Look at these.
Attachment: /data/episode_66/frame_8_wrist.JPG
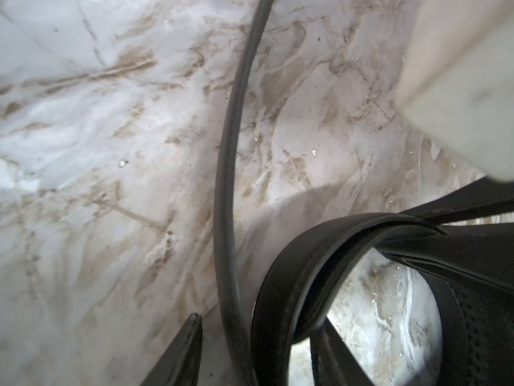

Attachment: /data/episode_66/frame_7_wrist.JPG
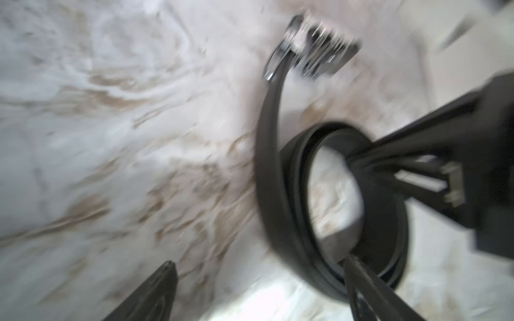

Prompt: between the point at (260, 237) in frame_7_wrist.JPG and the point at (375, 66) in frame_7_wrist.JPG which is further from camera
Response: the point at (375, 66) in frame_7_wrist.JPG

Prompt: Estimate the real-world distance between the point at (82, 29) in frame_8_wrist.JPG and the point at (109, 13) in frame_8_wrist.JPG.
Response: 16 millimeters

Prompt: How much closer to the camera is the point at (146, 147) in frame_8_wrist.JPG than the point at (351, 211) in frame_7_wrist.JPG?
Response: 69 millimeters

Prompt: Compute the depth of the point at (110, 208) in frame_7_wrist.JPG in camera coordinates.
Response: 99 millimeters

